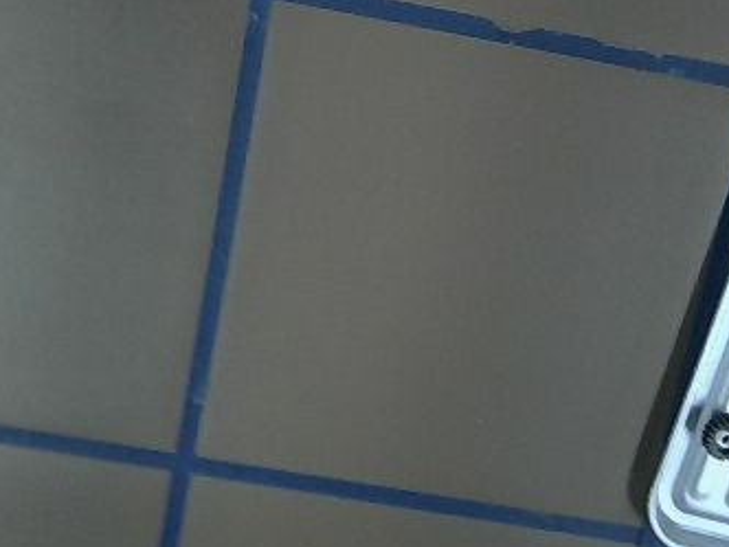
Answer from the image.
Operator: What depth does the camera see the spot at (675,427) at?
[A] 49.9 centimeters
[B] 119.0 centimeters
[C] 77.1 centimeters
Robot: [A]
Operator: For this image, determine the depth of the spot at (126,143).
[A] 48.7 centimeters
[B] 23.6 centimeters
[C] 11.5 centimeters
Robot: [A]
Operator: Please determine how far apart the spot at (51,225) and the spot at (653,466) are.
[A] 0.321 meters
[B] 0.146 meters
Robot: [A]
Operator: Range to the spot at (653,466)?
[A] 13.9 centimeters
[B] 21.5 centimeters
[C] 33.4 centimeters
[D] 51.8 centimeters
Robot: [D]
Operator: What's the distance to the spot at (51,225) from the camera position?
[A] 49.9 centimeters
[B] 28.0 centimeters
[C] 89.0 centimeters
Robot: [A]
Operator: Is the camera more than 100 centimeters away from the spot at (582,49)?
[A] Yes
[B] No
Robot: [B]
